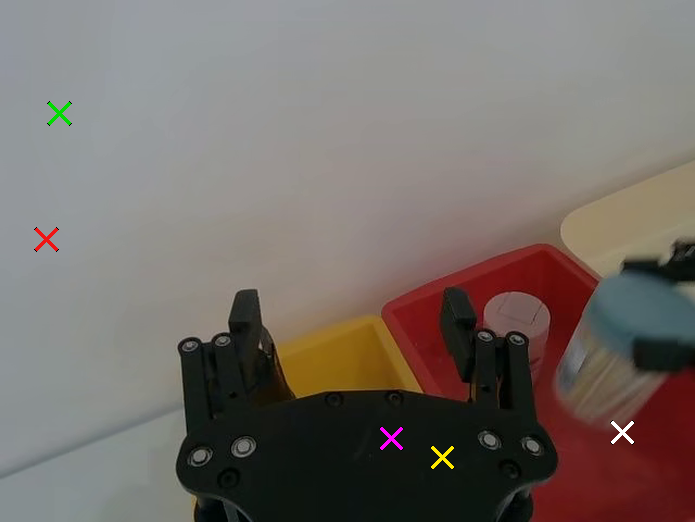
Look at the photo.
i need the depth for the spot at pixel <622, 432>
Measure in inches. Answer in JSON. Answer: {"value_in": 13}
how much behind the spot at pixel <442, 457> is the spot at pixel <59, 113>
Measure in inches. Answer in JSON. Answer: {"value_in": 7}
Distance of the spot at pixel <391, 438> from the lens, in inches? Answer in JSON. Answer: {"value_in": 4}
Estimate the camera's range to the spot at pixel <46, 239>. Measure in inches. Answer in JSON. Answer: {"value_in": 12}
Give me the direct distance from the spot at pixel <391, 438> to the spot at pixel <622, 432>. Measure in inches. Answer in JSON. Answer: {"value_in": 13}
